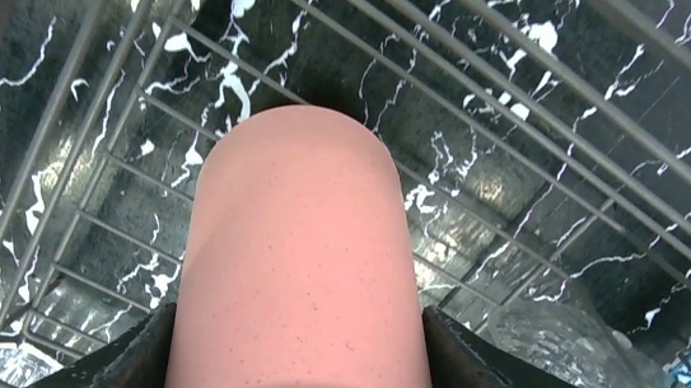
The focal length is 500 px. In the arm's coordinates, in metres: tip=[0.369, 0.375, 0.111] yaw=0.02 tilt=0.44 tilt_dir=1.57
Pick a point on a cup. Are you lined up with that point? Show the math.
Cup: pixel (300, 318)
Where the gripper would land: (302, 312)
Error right in the image: about 0.000 m
Error up in the image: about 0.025 m
Image right, in the arm's axes = (cos(yaw), sin(yaw)) = (cos(0.02), sin(0.02)) = (1.000, 0.020)
Image up, in the arm's axes = (-sin(yaw), cos(yaw)) = (-0.020, 1.000)
Move = error right * image right + error up * image up = 0.000 * (1.000, 0.020) + 0.025 * (-0.020, 1.000) = (-0.001, 0.025) m
Target = tip + move = (0.369, 0.375) + (-0.001, 0.025) = (0.368, 0.400) m
Length of the move = sqrt((-0.001)^2 + 0.025^2) = 0.025 m
Lined up (within 0.02 m)? 0.025 >= 0.02, so no
